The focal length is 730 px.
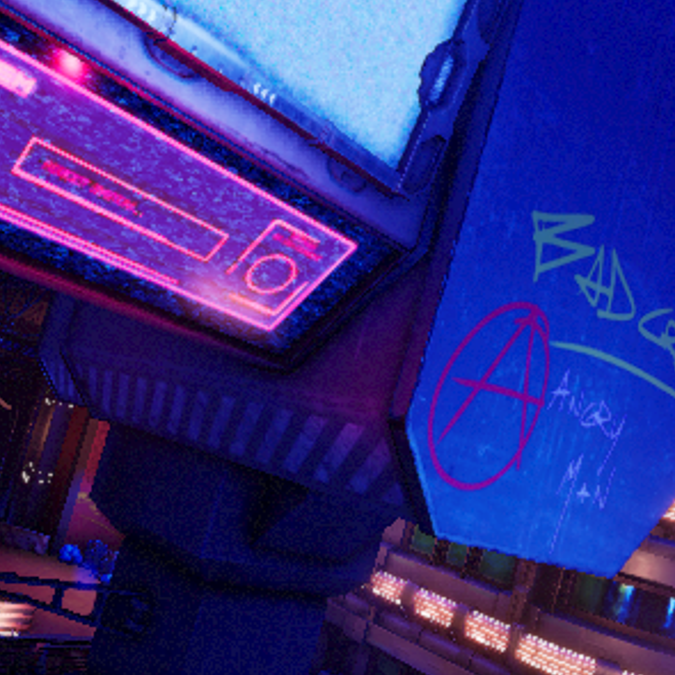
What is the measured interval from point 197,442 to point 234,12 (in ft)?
16.4

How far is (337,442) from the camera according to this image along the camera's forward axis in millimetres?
6119

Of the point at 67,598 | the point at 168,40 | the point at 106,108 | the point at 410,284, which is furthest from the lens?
the point at 67,598

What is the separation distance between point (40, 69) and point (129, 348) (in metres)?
4.84

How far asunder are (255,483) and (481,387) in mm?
3300

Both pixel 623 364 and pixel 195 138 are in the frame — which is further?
pixel 623 364

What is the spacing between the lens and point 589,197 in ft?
22.3

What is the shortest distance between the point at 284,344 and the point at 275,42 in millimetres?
2545

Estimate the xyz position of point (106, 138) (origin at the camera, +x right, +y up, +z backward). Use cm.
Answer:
(-136, 115, -420)

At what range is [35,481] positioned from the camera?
32485mm

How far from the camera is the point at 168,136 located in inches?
171

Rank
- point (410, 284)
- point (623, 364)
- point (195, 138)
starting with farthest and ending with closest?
point (623, 364) > point (410, 284) > point (195, 138)

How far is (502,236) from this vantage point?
5949 mm

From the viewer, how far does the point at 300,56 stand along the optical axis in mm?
4365

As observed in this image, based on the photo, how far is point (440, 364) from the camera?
5.55 m

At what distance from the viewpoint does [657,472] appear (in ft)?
27.4

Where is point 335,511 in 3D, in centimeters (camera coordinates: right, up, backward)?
(-7, -200, -831)

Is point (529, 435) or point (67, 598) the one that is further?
point (67, 598)

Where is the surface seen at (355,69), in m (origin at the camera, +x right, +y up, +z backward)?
(0.07, 1.60, -4.65)

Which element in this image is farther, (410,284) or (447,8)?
(410,284)

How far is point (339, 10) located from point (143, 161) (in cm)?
143

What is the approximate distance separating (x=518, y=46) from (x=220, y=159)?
2.59 metres

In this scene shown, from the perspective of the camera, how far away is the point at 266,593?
883cm
